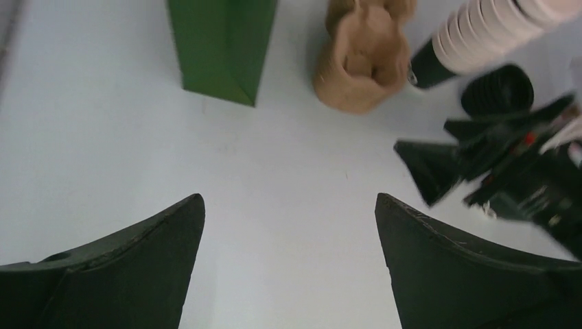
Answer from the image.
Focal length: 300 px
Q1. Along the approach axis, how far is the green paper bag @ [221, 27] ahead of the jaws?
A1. The green paper bag @ [221, 27] is 0.213 meters ahead.

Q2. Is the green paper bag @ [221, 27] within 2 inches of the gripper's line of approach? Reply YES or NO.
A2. NO

